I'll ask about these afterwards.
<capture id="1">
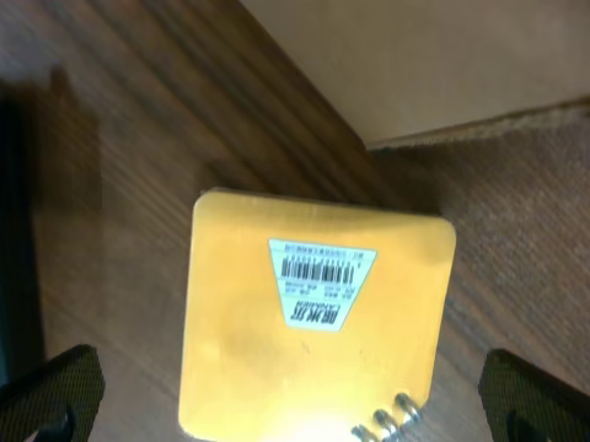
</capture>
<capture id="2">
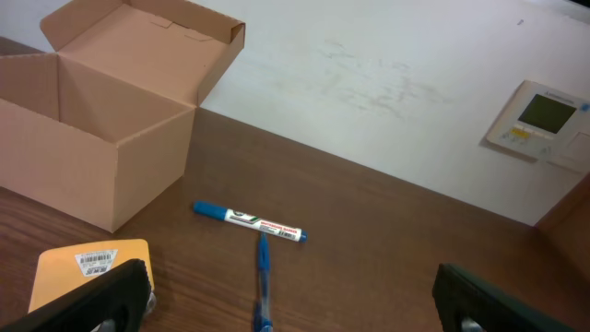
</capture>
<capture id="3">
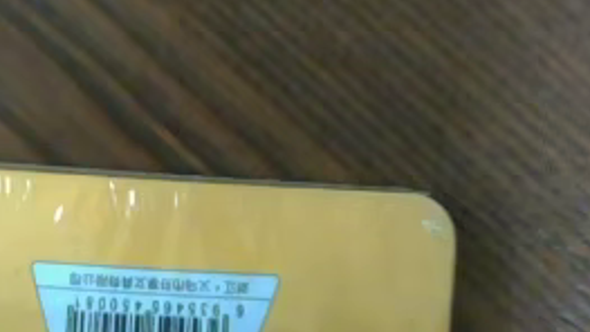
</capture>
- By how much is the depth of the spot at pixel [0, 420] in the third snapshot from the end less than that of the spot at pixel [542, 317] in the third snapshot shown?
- 0.058 m
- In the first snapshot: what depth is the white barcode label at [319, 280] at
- 0.119 m
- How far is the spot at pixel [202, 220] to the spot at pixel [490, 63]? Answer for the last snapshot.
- 0.053 m
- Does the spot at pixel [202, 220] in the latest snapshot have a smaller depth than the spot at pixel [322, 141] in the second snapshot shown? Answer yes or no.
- yes
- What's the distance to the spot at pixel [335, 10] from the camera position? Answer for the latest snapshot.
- 0.112 m
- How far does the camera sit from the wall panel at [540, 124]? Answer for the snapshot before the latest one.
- 0.559 m
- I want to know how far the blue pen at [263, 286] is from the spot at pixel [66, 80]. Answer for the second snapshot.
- 0.354 m
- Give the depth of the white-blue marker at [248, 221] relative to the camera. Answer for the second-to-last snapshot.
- 0.354 m
